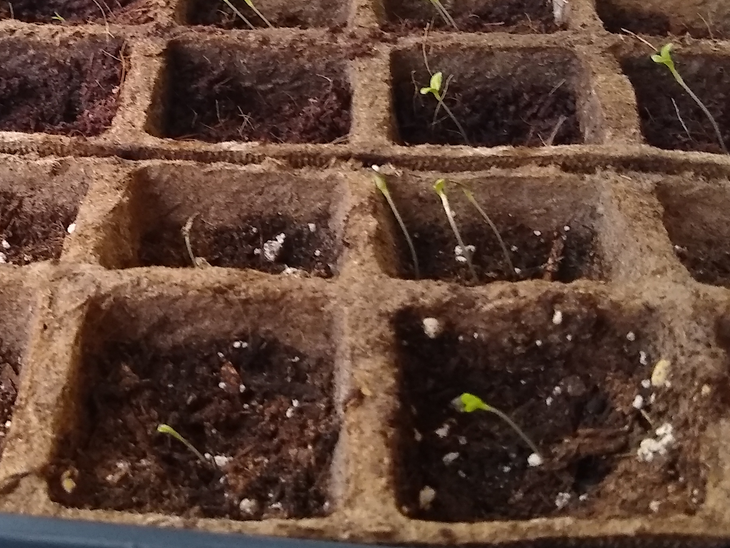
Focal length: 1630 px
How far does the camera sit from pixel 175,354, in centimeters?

31.4 cm

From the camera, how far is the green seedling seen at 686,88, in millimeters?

380 mm

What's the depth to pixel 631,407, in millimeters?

297 mm

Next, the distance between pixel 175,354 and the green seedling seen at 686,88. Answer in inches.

5.8 in

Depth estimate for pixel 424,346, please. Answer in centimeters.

30.9 cm

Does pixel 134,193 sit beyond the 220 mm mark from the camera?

yes

